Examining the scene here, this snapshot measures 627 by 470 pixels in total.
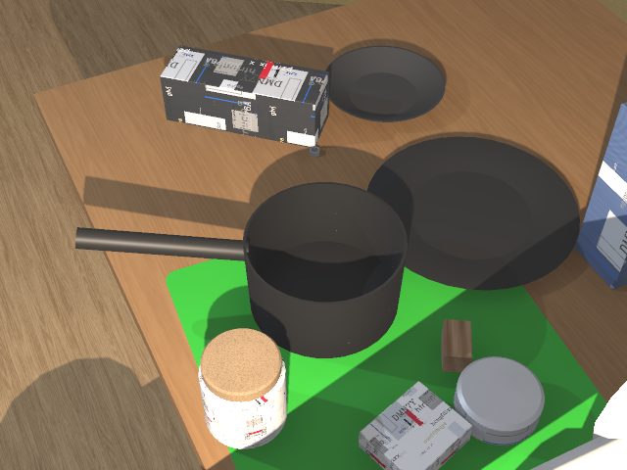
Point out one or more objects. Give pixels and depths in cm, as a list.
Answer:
- block (456,345): 92.0 cm
- can (499,399): 87.0 cm

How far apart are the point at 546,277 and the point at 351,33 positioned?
51.3 cm

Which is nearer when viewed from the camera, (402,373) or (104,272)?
(402,373)

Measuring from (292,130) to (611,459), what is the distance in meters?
0.755

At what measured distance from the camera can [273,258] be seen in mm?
1032

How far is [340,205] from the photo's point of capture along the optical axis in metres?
1.004

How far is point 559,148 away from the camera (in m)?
1.166

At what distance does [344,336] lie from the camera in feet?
3.008

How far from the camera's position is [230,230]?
106.8 cm

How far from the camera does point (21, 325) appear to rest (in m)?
1.787

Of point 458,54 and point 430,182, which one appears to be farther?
point 458,54

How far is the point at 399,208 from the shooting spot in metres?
1.081

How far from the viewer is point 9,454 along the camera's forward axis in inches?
62.82

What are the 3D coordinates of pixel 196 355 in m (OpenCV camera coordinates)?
(-0.123, 0.127, 0.946)

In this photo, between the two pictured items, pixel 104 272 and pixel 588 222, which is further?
pixel 104 272

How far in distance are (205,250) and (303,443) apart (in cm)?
21.6

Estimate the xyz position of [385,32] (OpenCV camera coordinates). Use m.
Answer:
(0.107, -0.300, 1.337)

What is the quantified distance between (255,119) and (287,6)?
1.470m
